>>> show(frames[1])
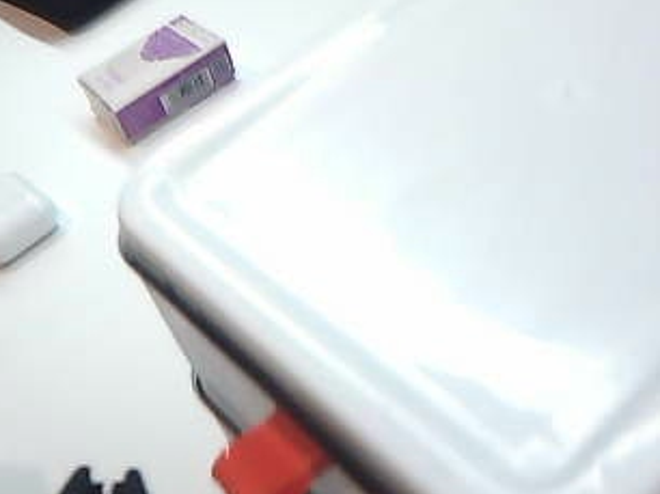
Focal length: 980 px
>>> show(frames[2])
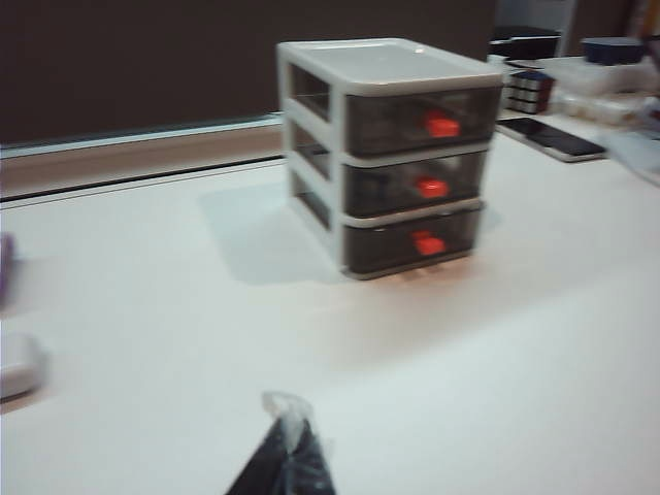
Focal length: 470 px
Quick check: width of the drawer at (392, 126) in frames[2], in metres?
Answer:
A grasp on the drawer at (392, 126) in frames[2] requires a jaw opening of about 0.04 metres.
